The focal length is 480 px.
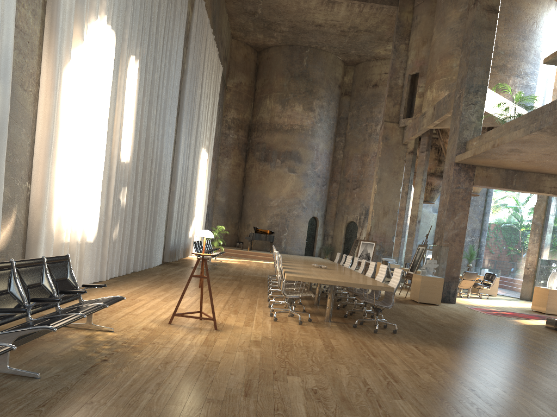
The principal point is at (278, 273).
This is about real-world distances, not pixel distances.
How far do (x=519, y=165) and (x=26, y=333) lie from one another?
40.8 feet

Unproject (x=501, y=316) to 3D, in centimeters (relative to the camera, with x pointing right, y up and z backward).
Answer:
(540, -106, -1159)

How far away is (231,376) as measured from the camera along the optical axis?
4.37 metres

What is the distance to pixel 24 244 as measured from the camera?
248 inches

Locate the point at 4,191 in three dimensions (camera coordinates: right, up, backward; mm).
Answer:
(-3256, 966, -5683)

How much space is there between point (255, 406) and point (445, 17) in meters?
17.5

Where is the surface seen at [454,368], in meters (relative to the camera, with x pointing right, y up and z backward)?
(2.08, -1.14, -5.66)

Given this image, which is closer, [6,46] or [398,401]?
[398,401]

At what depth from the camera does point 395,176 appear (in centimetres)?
1993

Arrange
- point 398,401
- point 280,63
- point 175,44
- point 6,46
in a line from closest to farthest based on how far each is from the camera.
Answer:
point 398,401 → point 6,46 → point 175,44 → point 280,63

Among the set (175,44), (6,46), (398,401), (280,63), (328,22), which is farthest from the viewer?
(280,63)

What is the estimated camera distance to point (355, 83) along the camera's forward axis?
27.4 metres

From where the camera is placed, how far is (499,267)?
34190 mm

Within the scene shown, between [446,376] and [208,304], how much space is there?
14.0ft

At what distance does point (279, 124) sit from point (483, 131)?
40.6 feet

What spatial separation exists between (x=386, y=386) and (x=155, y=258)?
9.68 m

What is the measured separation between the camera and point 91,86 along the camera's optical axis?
7.30 meters

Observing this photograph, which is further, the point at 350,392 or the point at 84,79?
the point at 84,79

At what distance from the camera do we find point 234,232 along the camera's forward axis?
2778 centimetres

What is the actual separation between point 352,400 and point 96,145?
245 inches

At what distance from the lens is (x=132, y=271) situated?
10.9 meters

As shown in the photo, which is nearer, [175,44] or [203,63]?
[175,44]

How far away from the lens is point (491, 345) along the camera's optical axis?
7.56m
